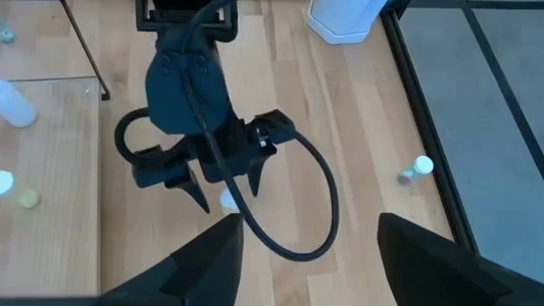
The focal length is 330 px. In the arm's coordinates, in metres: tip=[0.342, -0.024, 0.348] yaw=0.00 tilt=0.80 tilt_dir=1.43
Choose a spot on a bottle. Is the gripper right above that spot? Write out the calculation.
Bottle: at (1, 96)
Spot straight below the gripper: (245, 300)
Gap right in the image ≈ -0.297 m
Gap up in the image ≈ 0.209 m
Image right, in the arm's axes = (cos(yaw), sin(yaw)) = (cos(0.00), sin(0.00)) = (1.000, 0.000)
Image up, in the arm's axes = (-sin(yaw), cos(yaw)) = (0.000, 1.000)
Move = gap right × image right + gap up × image up = -0.297 × (1.000, 0.000) + 0.209 × (0.000, 1.000) = (-0.297, 0.209) m
New position = tip + move = (0.342, -0.024) + (-0.297, 0.209) = (0.045, 0.185) m
Length of the move = √((-0.297)² + 0.209²) = 0.363 m
Lined up (within 0.02 m)? 0.363 ≥ 0.02, so no
